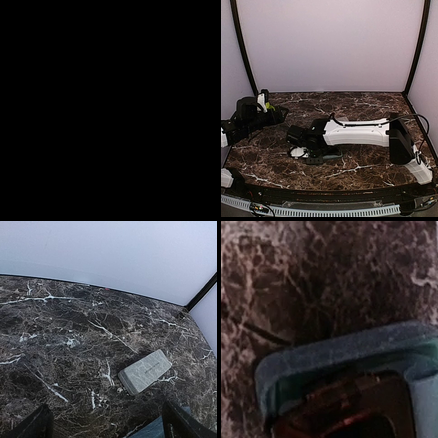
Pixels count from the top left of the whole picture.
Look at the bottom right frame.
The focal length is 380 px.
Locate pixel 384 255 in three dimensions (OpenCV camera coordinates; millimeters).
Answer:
(18, -24, 121)

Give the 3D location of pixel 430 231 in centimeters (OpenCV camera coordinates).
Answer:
(3.5, -3.3, 12.4)

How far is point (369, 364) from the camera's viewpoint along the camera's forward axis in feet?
0.377

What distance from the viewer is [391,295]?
0.128 meters

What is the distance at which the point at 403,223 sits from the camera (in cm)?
11.9

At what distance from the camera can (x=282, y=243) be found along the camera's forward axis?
107 millimetres

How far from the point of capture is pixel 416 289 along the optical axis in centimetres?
13.1

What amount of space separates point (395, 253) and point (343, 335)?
0.032 meters

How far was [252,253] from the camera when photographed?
0.105 metres

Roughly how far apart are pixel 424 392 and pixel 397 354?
0.015m

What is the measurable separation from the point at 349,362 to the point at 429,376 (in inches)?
1.06

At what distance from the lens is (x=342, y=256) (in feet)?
0.380

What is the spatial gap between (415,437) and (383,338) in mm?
35

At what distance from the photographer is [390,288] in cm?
12.7

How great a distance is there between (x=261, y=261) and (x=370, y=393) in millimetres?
50

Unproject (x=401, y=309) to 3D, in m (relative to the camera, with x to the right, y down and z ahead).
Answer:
(0.025, -0.007, 0.132)

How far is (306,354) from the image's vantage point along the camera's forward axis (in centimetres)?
11.4
